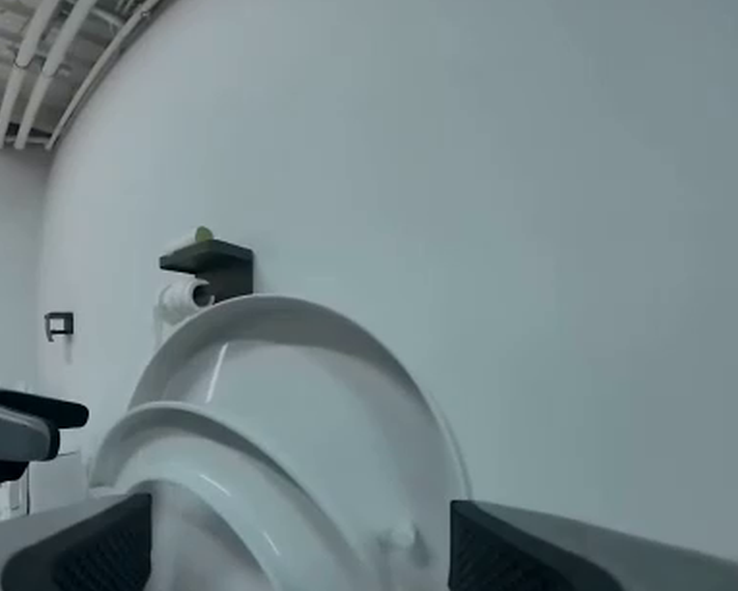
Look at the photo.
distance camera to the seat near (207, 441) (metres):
0.141
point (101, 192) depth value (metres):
0.838
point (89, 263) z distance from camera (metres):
0.813
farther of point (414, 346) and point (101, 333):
point (101, 333)
